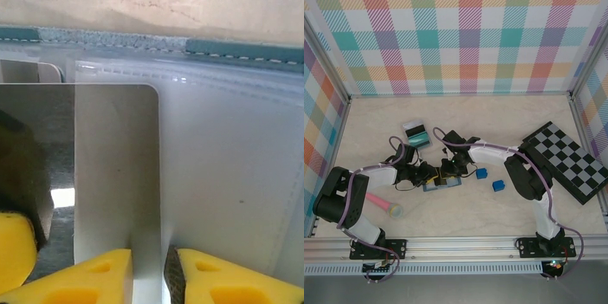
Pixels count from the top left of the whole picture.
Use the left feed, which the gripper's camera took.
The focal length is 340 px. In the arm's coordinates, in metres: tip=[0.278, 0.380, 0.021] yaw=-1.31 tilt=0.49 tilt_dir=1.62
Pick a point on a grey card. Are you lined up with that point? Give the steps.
Grey card: pixel (117, 171)
Where the gripper would land: (153, 266)
Offset right in the image ≈ -0.008 m
Offset up in the image ≈ 0.028 m
Image right, in the arm's axes = (cos(yaw), sin(yaw)) = (cos(-1.31), sin(-1.31)) = (0.258, -0.966)
Image up, in the arm's axes = (-sin(yaw), cos(yaw)) = (0.966, 0.258)
Move = offset right · image right + offset up · image up = -0.008 · (0.258, -0.966) + 0.028 · (0.966, 0.258) = (0.025, 0.015) m
Goal = tip + move = (0.278, 0.380) + (0.025, 0.015) = (0.303, 0.395) m
Length of the move = √(0.025² + 0.015²) = 0.029 m
Lined up (within 0.02 m)? 0.029 ≥ 0.02, so no
